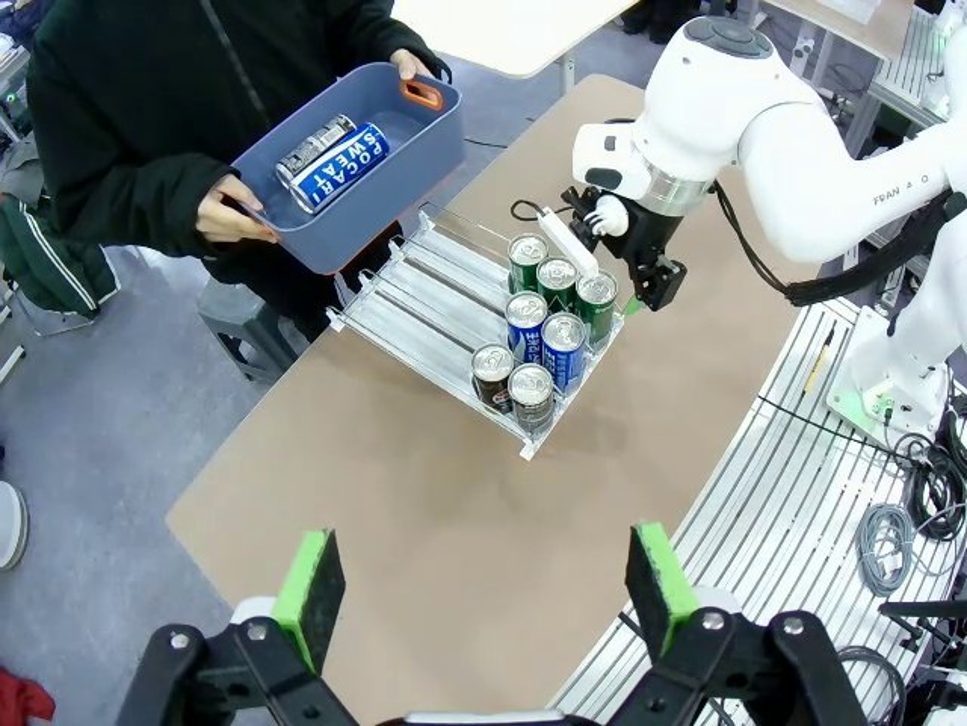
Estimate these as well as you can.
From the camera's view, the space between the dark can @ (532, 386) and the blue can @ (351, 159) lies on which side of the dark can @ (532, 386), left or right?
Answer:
Left.
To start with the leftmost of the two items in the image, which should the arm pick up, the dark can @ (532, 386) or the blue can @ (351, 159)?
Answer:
The blue can.
